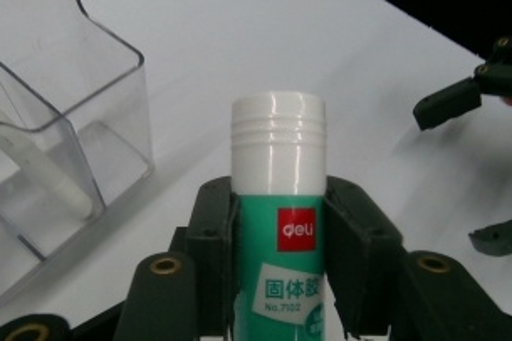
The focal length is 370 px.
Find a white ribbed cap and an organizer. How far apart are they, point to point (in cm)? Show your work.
White ribbed cap: pixel (279, 116), depth ≈ 8.5 cm
Organizer: pixel (56, 69), depth ≈ 19.1 cm
Difference in the image plane ≈ 11.5 cm
Depth difference = 19.1 - 8.5 = 10.6 cm
Distance = sqrt(difference in the image plane^2 + depth difference^2) = sqrt(11.5^2 + 10.6^2) = 15.6 cm
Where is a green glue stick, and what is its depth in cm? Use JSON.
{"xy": [279, 177], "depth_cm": 8.4}
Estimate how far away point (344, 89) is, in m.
0.289
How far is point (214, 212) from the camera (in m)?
0.082
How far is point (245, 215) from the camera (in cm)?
8.6
